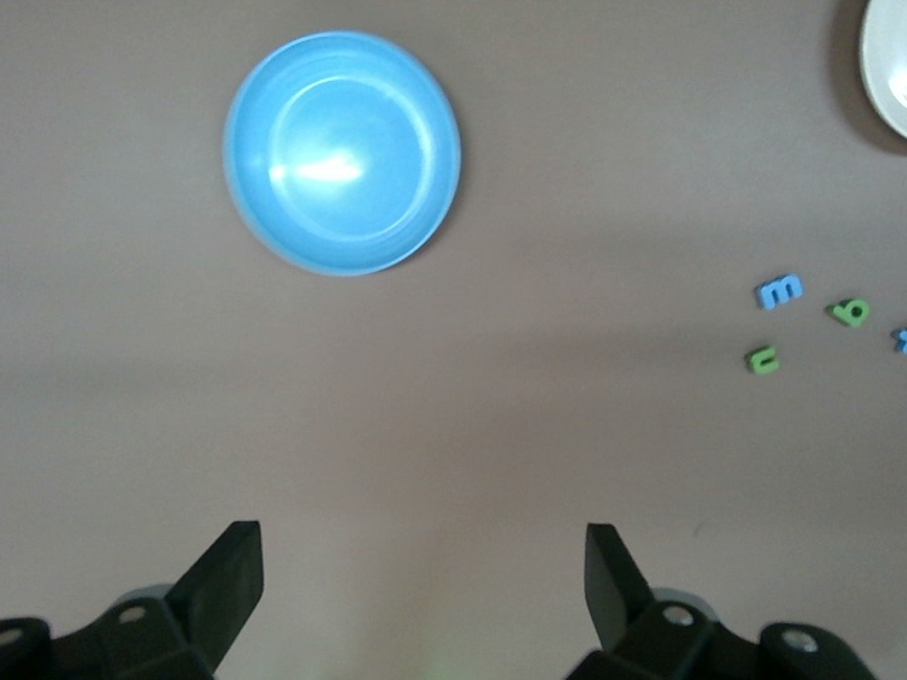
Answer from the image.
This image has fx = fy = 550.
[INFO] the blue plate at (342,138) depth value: 485 mm
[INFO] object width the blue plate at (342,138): 202 mm
